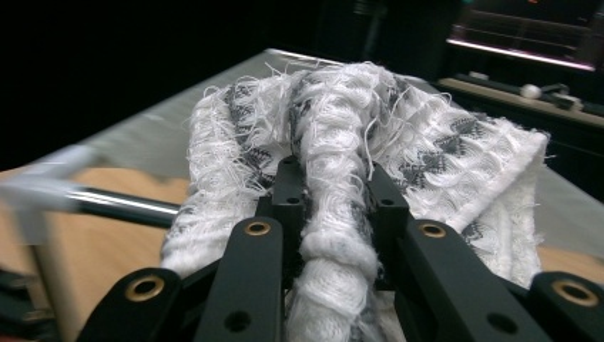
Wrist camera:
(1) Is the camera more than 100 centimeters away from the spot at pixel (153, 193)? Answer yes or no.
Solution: no
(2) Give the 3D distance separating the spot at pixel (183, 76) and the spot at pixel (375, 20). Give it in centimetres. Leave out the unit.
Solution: 126.7
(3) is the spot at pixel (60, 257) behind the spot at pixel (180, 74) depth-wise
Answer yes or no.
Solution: no
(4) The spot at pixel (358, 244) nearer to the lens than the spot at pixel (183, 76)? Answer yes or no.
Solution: yes
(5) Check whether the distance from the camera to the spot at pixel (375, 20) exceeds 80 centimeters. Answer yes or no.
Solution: yes
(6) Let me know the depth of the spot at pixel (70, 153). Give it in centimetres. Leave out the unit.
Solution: 13.2
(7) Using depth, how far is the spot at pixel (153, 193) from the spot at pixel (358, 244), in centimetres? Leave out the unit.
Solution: 42.8
